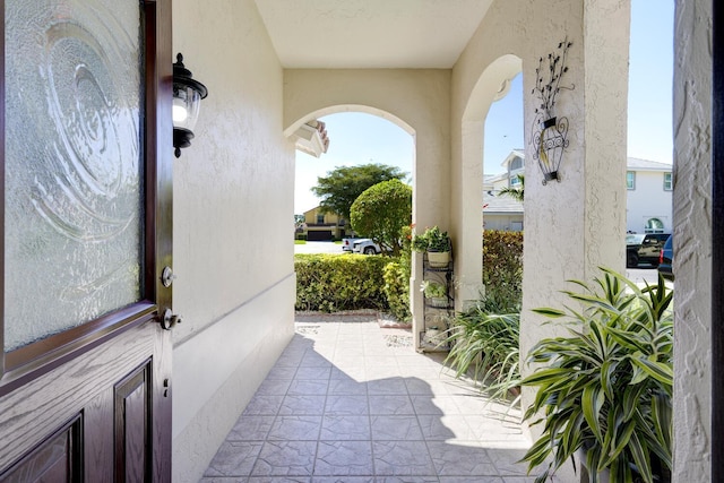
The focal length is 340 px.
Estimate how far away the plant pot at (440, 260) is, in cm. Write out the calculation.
Edges: (427, 259), (450, 259)
Actual size ~ 26.2 cm
Size in pixels = 450 - 427 = 23 px
Distance = focal length * actual size / size in pixels = 340 * 26.2 / 23 = 387.3 cm
